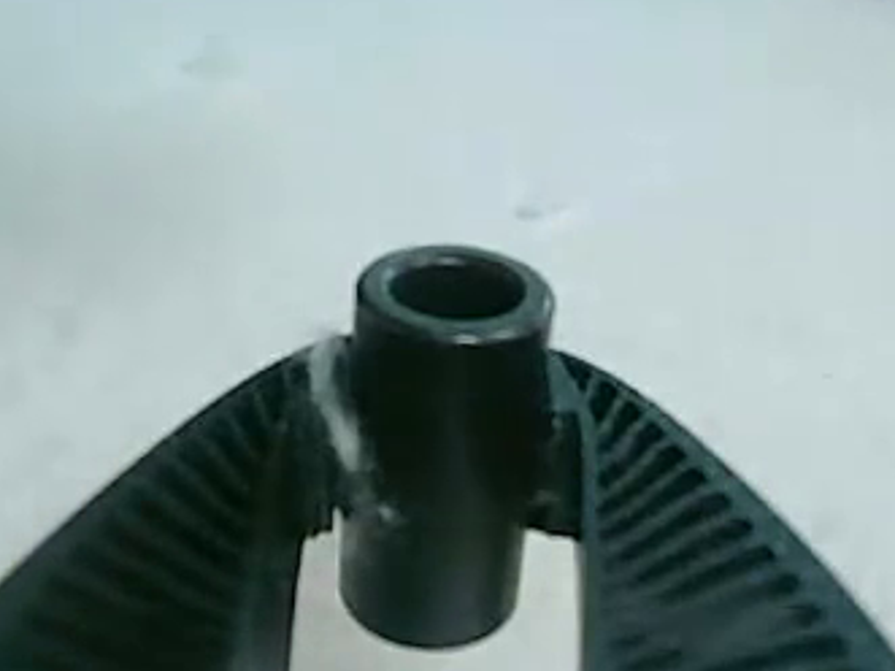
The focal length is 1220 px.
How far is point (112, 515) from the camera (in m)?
0.106
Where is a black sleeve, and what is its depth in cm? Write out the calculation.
Position in the image: (444, 434)
Edge pixels: (432, 247), (432, 648)
Apparent span = 648 − 247 = 401 px
Actual span ≈ 4.3 cm
Distance from the camera = focal length × actual span / apparent span = 1220 × 4.3 / 401 = 13.1 cm
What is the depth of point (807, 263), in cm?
32.8
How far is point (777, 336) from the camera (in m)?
0.304
